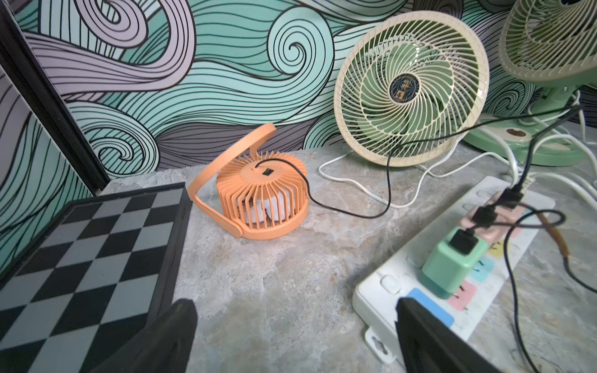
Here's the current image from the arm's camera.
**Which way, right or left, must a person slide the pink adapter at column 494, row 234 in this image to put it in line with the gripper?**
Left

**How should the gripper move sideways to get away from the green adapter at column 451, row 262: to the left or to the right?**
Left

